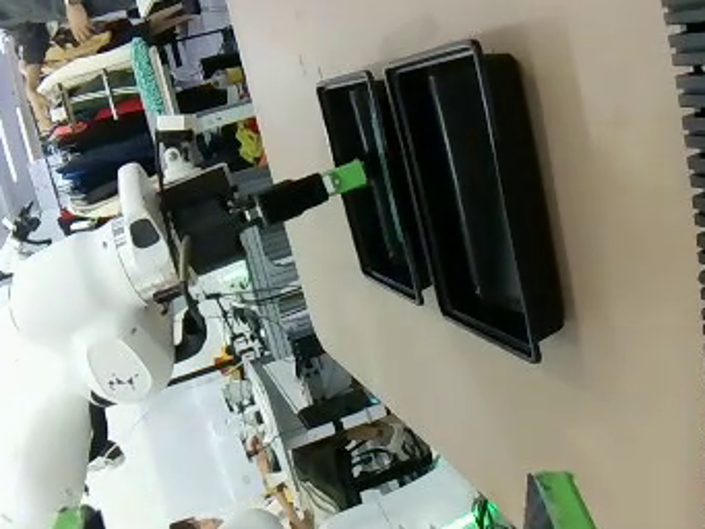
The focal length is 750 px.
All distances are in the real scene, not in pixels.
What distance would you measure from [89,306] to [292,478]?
7.029 feet

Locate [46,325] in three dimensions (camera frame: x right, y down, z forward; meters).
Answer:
(-0.277, 0.053, 0.640)

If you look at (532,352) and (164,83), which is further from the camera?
(164,83)

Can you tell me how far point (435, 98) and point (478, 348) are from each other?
7.97 inches

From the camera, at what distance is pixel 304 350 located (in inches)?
110.72

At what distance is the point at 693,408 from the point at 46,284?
0.536 meters

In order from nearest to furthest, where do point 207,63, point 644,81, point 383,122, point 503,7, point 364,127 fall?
point 644,81, point 503,7, point 383,122, point 364,127, point 207,63

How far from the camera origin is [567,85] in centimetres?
37.0

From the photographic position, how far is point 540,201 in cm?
42.0

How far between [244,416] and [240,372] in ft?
0.644

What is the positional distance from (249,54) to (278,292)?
5.467 ft

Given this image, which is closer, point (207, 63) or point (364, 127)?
point (364, 127)

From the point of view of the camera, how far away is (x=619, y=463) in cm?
42.7

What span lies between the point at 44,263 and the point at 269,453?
7.288 ft

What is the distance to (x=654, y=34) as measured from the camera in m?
0.297

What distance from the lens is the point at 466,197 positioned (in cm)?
51.5

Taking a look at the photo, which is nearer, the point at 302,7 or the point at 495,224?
the point at 495,224

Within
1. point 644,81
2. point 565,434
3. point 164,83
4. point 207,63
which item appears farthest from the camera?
point 207,63

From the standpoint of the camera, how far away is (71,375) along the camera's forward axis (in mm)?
664

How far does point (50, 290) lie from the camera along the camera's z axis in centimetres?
63.5

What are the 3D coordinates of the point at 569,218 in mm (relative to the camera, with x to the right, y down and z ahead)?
(121, -27, 406)

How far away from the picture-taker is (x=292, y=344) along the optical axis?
2.742 metres

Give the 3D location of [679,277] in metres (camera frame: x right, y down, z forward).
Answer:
(0.153, 0.005, 0.330)
